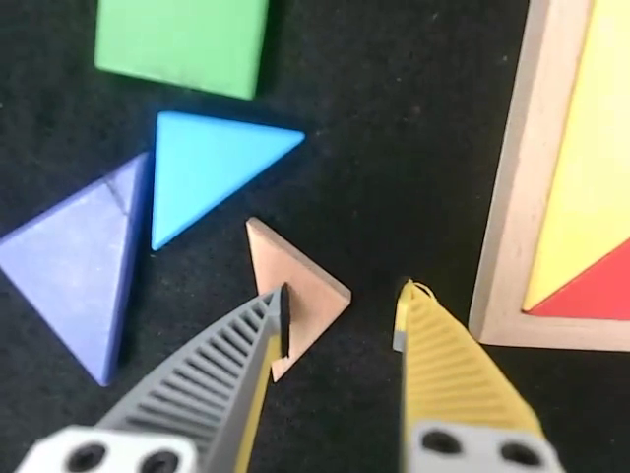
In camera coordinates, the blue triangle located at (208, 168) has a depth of 10.4 cm.
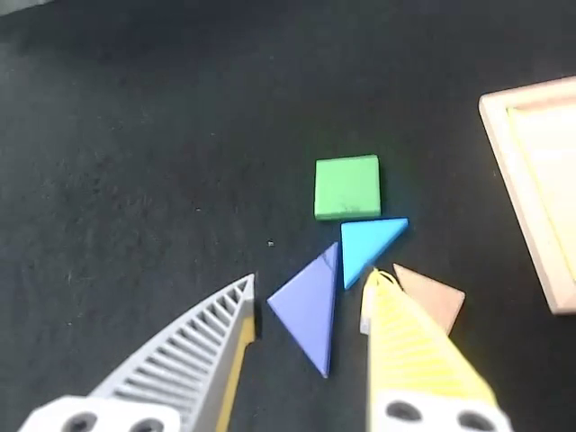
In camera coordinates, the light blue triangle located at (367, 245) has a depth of 20.6 cm.
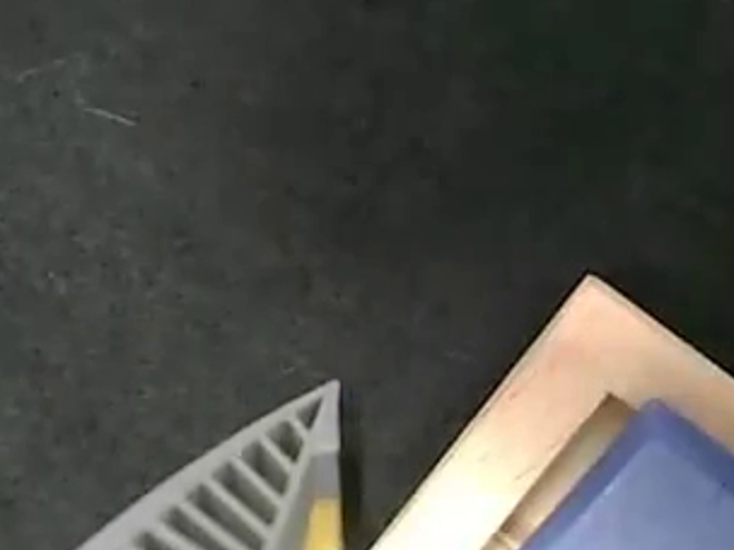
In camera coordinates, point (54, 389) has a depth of 14.2 cm.
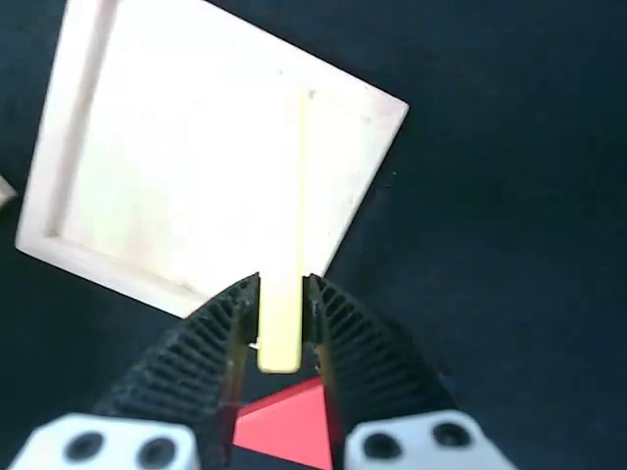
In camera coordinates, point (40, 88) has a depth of 17.0 cm.
